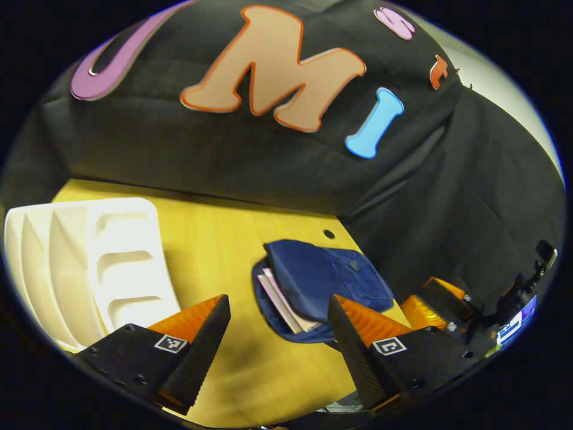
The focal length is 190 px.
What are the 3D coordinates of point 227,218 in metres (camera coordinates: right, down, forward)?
(-0.168, 0.012, 0.527)

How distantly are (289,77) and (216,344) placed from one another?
41.9 centimetres

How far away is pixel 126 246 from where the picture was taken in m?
0.192

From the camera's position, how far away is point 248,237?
51.3 centimetres

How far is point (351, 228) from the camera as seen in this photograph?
910mm

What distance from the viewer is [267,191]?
527 millimetres

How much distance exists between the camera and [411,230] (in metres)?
0.740

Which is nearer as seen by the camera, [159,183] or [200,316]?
[200,316]

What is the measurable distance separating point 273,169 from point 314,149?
0.385ft

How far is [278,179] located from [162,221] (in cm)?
33.1

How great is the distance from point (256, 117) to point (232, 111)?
0.050 m

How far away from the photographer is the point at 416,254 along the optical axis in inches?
29.94

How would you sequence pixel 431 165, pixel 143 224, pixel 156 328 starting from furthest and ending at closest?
pixel 431 165 → pixel 143 224 → pixel 156 328

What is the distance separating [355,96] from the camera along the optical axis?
34.2cm

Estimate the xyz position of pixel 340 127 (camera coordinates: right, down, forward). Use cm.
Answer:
(13.4, -24.7, 41.6)

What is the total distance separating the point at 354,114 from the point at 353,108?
0.024 metres

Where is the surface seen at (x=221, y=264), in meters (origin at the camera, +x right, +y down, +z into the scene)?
(-0.150, 0.131, 0.411)

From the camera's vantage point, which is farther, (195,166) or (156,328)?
(195,166)

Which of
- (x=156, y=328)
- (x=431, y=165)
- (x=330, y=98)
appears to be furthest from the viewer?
(x=431, y=165)

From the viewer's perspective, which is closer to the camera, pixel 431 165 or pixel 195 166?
pixel 195 166

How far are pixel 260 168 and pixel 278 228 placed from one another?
0.233 metres

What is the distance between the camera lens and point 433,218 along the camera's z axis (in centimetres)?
66.5

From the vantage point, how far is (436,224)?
697 mm
